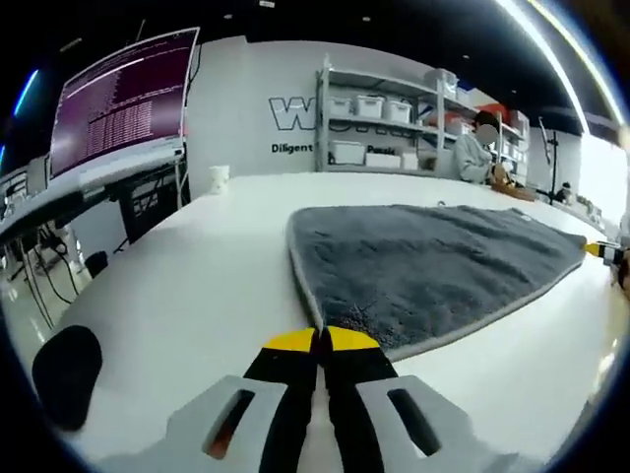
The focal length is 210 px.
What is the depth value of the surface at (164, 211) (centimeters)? 194.7 cm
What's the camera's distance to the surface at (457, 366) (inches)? 3.6 in
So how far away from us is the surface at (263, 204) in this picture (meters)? 0.445 m
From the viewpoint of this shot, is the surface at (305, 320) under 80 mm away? no
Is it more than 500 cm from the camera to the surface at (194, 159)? no
